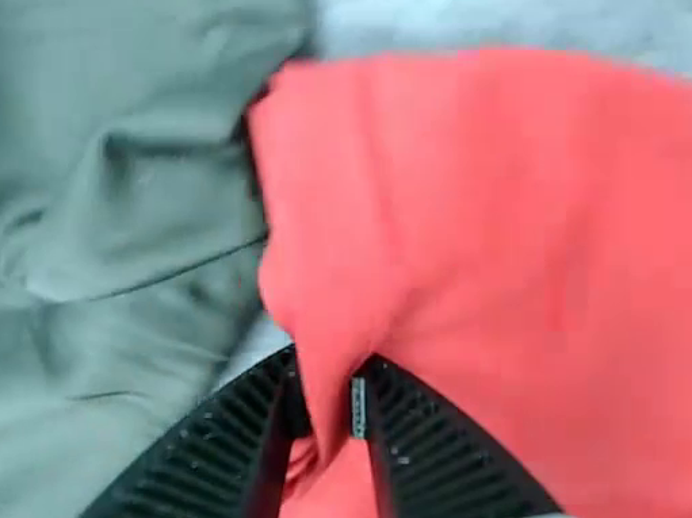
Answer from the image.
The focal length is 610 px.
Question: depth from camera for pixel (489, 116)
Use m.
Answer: 0.144 metres

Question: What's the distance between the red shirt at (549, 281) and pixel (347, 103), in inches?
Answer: 2.5 inches

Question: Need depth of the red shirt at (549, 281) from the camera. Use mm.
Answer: 148 millimetres

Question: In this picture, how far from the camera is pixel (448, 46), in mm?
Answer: 150 millimetres

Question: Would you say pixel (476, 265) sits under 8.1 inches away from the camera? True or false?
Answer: true

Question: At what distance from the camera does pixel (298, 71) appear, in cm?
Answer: 14.9 centimetres

